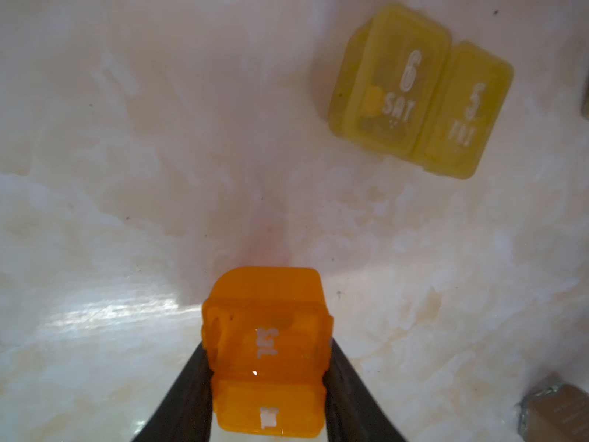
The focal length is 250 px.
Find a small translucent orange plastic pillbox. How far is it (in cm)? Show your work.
Location: (275, 343)
Endpoints: (204, 348), (330, 354)
Span in the image = √((330 − 204)² + (354 − 348)²) = 126 px
Real span ≈ 3.9 cm
Distance = focal length × real span / span in the image = 250 × 3.9 / 126 = 7.7 cm
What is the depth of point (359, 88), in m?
0.086
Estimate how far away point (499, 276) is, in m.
0.147
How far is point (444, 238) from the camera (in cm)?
13.3
